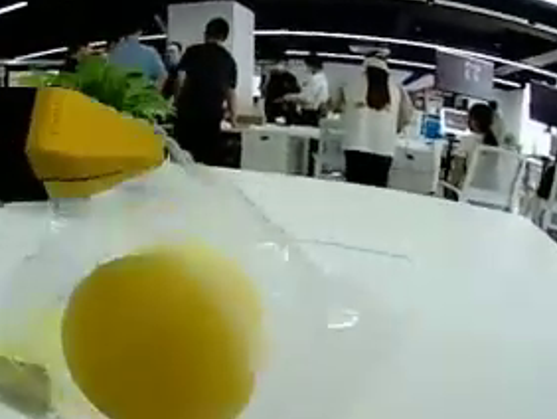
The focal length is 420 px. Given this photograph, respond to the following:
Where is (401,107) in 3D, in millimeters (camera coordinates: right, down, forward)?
(885, -724, 2800)

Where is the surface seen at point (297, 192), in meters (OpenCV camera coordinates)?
(0.048, -0.043, 1.055)

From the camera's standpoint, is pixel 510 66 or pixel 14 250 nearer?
pixel 14 250

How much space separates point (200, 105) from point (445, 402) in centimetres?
317.7

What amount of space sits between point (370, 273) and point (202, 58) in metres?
2.987

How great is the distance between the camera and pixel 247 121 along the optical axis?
3.879m

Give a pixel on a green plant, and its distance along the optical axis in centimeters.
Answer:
(107, 89), 80.0 centimeters

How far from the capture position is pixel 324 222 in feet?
2.678

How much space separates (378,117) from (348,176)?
0.492m

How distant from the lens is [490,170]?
2521 millimetres

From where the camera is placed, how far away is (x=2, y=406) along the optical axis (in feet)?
0.797

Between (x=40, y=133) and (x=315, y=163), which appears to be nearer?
(x=40, y=133)

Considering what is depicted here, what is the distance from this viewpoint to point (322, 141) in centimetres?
335.2

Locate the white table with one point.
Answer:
(502, 376)

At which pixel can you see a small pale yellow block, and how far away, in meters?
[24,378], 0.254 meters

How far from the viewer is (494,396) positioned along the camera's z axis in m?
0.327

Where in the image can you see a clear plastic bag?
(315, 321)

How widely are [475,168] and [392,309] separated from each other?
237.7 cm

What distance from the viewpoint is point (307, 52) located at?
6029 millimetres

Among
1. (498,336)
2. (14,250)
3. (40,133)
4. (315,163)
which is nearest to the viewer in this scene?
(40,133)

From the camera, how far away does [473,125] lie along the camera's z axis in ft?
9.245
